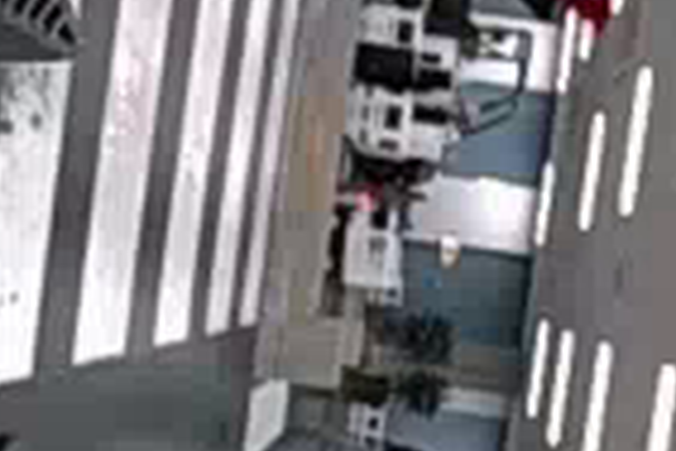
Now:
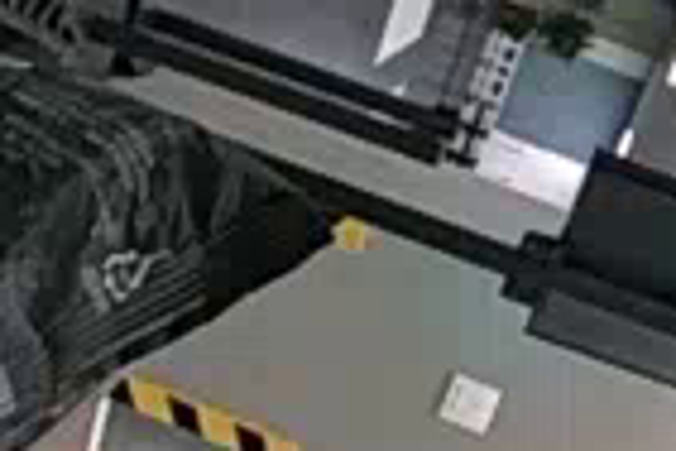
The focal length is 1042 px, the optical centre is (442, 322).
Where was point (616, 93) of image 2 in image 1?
[483, 435]
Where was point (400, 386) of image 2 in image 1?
out of view
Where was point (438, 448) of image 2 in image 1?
out of view
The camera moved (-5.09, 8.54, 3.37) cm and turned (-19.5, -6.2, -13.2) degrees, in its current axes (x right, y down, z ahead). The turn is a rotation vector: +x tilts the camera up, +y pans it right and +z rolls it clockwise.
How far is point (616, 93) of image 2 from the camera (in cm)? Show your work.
In image 1: (483, 435)
Lens distortion: small
Without the rotation = (483, 435) rotated by (19.5, 6.2, 13.2) degrees = (613, 98)
Disparity in y = 98 - 93 = 5 px, too small to triangulate
Estimated depth: about 1095.2 cm
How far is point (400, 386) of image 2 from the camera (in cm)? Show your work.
In image 1: out of view, so can't triangulate
Estimated depth: about 264.9 cm
